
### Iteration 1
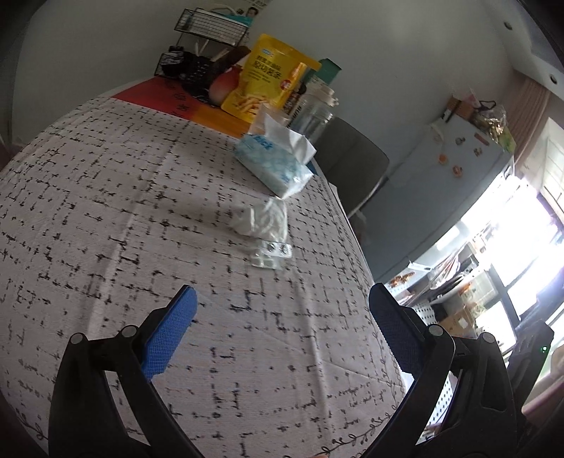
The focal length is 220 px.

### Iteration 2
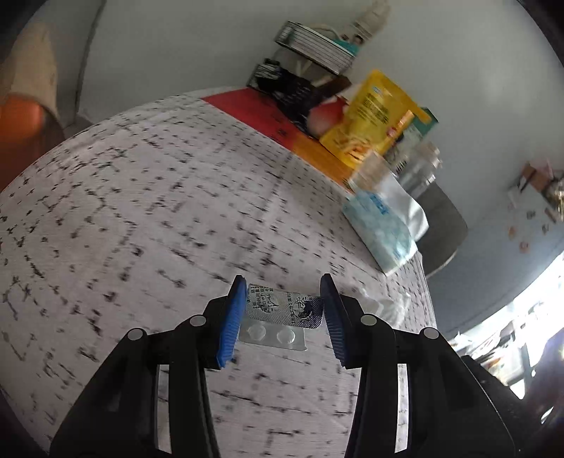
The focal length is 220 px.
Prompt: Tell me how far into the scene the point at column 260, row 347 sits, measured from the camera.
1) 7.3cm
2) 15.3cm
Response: 2

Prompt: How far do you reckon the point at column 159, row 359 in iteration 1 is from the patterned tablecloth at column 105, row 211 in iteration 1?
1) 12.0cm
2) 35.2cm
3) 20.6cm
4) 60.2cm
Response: 3

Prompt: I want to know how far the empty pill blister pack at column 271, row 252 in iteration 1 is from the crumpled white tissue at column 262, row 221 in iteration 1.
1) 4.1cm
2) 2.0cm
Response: 1

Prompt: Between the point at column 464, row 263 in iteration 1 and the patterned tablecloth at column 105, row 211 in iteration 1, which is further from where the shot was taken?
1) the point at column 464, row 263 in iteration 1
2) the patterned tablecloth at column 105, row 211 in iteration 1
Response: 1

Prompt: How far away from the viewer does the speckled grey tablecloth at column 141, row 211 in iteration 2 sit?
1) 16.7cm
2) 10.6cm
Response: 1

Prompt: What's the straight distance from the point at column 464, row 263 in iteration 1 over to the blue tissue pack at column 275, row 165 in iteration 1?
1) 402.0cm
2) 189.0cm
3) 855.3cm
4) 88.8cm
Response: 2

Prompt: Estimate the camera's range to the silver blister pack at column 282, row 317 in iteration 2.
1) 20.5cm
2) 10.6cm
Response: 2

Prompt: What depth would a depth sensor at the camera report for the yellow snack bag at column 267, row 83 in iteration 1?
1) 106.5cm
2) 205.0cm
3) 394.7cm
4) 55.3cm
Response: 4

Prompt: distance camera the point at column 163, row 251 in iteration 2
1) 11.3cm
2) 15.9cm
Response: 2

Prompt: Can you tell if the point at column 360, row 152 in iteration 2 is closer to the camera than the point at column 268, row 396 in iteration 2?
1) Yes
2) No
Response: 2

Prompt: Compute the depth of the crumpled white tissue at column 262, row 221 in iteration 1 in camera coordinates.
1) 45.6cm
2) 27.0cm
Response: 2

